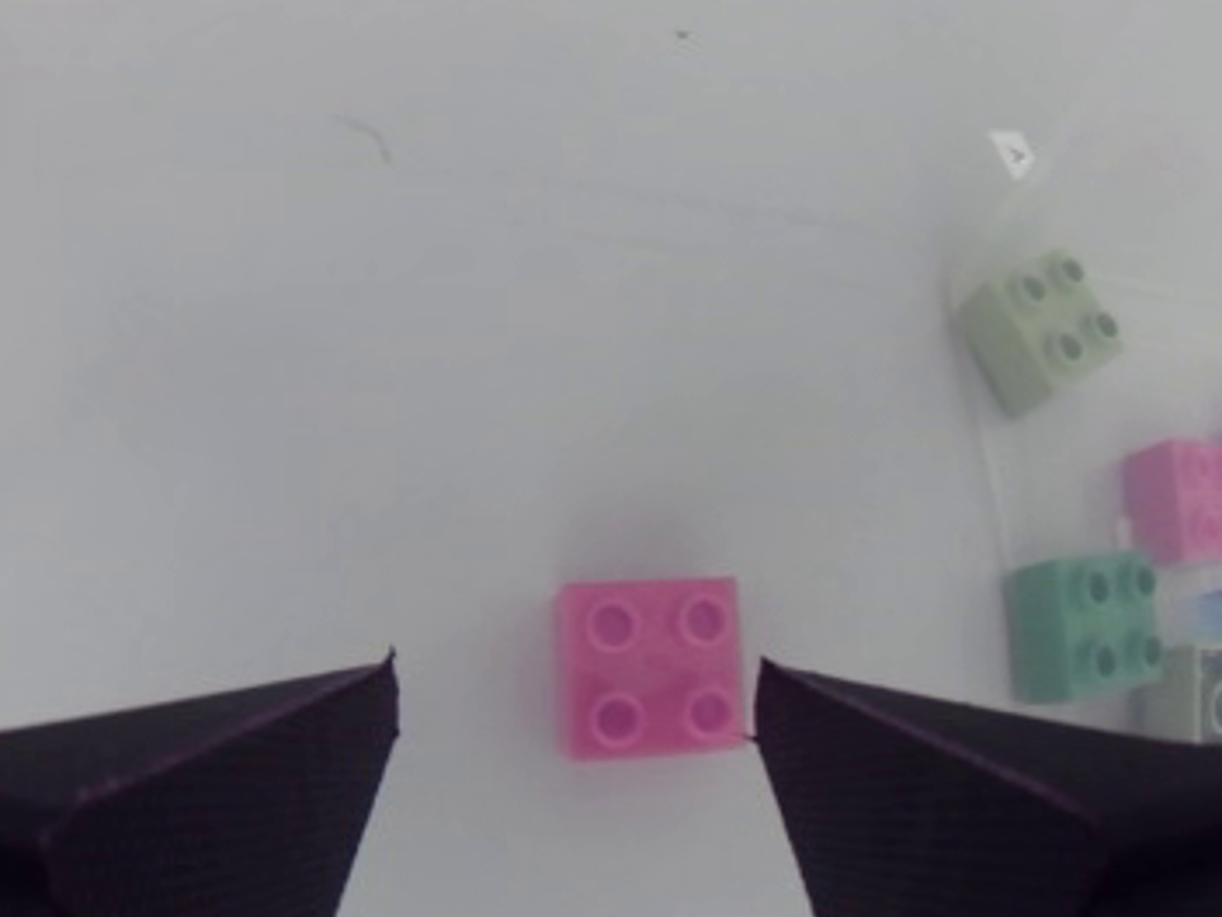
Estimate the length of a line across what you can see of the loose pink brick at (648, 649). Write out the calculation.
Physical span ≈ 3.0 cm
Endpoints: (646, 582), (653, 755)
Span in pixels = √((653 − 646)² + (755 − 582)²) = 173 px
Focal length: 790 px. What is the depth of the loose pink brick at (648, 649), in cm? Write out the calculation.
Depth = focal length × physical span / span in pixels = 790 × 3.0 / 173 = 13.7 cm
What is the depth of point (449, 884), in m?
0.136
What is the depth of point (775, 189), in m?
0.185
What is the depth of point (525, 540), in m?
0.155
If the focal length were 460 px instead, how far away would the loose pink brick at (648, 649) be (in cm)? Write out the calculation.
Depth = focal length × physical span / span in pixels = 460 × 3.0 / 173 = 8.0 cm
